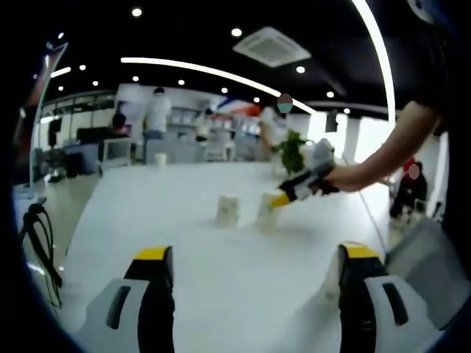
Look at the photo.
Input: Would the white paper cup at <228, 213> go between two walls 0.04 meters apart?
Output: no
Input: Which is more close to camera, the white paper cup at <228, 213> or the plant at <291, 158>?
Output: the white paper cup
